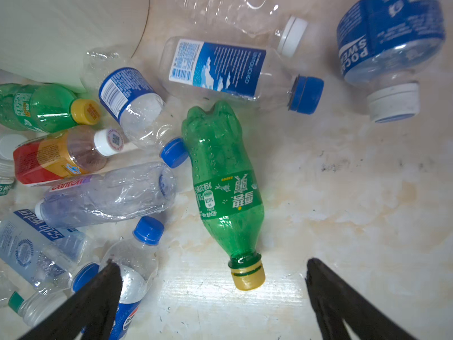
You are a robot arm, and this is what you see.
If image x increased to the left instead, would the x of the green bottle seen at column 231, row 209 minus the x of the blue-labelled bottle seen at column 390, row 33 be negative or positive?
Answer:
positive
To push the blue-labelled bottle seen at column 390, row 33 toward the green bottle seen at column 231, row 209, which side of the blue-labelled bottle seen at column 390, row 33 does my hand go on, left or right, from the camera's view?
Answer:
right
